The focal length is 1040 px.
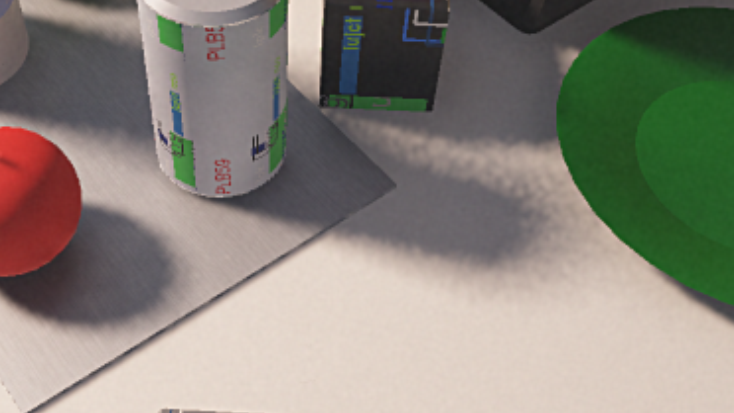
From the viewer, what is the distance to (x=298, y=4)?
615 millimetres

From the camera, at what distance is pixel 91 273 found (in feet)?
1.594

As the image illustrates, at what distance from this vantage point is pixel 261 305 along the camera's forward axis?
485mm

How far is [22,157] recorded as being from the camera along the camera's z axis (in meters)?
0.447

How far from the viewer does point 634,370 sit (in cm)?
47.9

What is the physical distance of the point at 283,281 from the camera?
0.494 m

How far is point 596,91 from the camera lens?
568mm

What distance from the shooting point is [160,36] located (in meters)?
0.437

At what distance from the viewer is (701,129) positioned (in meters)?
0.569
